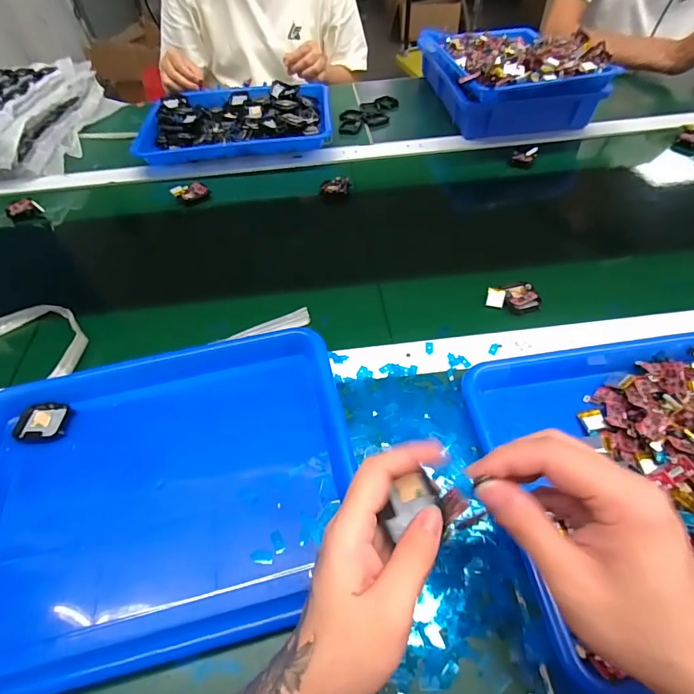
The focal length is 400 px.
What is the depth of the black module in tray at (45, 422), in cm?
38.6
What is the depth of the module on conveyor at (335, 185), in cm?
62.0
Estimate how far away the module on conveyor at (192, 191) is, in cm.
62.6
